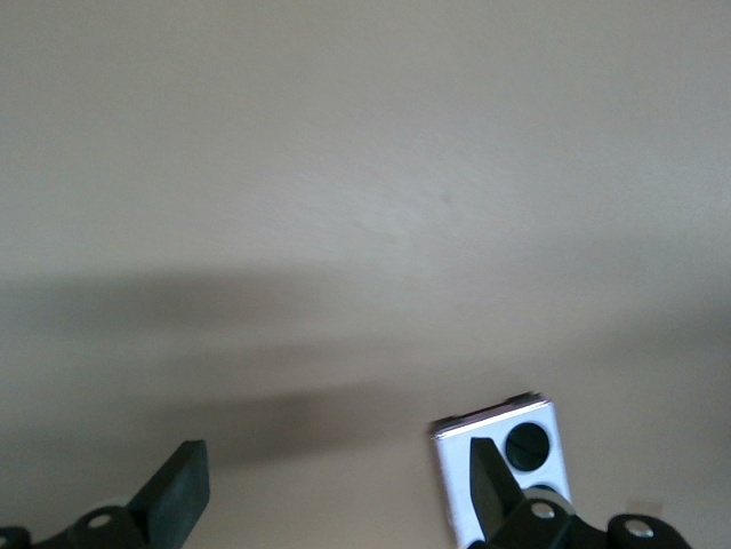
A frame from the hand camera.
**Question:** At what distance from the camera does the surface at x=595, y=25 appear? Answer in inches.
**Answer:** 10.7 in

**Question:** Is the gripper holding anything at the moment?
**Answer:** No, nothing between its jaws

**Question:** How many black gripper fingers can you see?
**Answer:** There are two black gripper fingers in view.

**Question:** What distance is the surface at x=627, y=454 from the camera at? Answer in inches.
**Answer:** 11.7 in

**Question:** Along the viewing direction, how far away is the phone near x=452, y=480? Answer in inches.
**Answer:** 10.3 in

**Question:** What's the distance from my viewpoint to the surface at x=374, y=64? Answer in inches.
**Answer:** 9.8 in

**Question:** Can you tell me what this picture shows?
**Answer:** It shows a plain beige-grey surface with soft shadows, black gripper fingers along the bottom edge, and a pale, flat, phone-like object with dark round spots behind the right finger.

